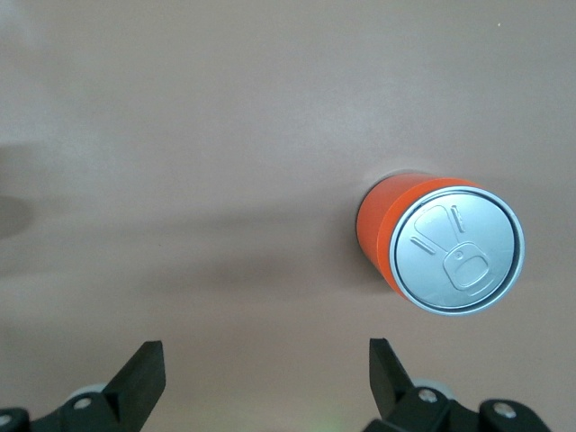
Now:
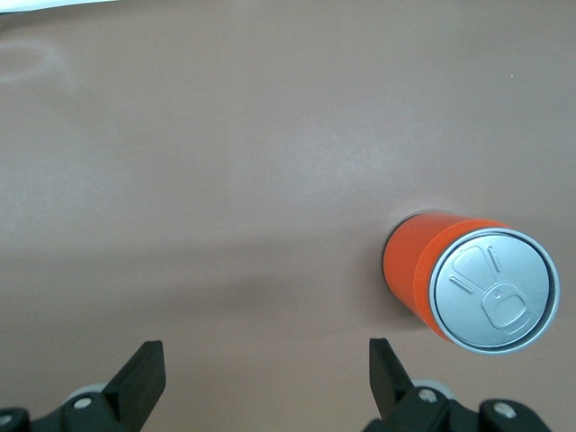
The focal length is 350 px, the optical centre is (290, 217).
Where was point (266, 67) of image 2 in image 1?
[234, 18]
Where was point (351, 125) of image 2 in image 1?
[324, 81]
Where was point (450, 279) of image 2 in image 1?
[411, 239]
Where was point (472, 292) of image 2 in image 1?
[433, 253]
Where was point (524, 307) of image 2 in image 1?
[487, 268]
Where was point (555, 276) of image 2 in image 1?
[521, 237]
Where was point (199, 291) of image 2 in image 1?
[172, 253]
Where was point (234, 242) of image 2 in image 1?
[205, 204]
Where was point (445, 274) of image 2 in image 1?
[407, 234]
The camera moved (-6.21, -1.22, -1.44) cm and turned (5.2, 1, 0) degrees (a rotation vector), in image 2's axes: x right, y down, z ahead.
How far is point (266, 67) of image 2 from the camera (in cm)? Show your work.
In image 1: (234, 18)
Lens distortion: small
Corrected for the turn = (234, 18) rotated by (-5.2, -1, 0) degrees = (230, 58)
Parallax in x = 230 - 266 = -36 px
Pixels from centre = 230 - 290 = -60 px
Depth = (focal length * move right - pixels from centre * move ahead) / parallax = (350 * (-6.21) - (-60) * (-1.44)) / (-36) = (-2173.5 - 86.4) / (-36) = -2259.9 / (-36) = 62.8 cm
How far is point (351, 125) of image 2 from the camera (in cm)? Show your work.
In image 1: (324, 81)
Lens distortion: small
Corrected for the turn = (324, 81) rotated by (-5.2, -1, 0) degrees = (317, 117)
Parallax in x = 317 - 351 = -34 px
Pixels from centre = 317 - 290 = 27 px
Depth = (focal length * move right - pixels from centre * move ahead) / parallax = (350 * (-6.21) - 27 * (-1.44)) / (-34) = (-2173.5 - (-38.88)) / (-34) = -2134.62 / (-34) = 62.8 cm
